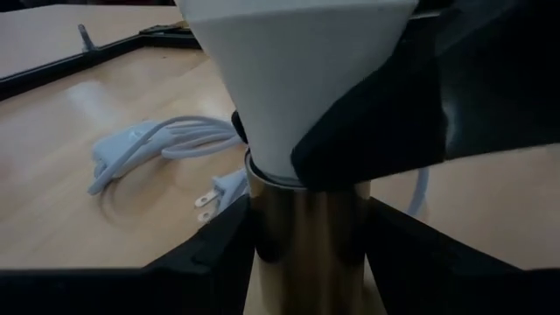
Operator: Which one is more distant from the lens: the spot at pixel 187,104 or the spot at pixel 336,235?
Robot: The spot at pixel 187,104 is the more distant one.
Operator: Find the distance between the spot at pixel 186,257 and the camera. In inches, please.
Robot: I'd say 2.4 inches.
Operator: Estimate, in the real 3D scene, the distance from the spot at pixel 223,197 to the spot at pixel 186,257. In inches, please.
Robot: I'd say 4.5 inches.
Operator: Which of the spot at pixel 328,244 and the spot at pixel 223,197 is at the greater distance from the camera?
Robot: The spot at pixel 223,197 is farther.
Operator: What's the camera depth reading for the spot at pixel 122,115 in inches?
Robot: About 11.2 inches from the camera.
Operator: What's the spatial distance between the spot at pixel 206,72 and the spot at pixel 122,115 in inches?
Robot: Straight line: 5.2 inches.
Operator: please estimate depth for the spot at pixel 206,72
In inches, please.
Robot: The spot at pixel 206,72 sits about 14.8 inches away.
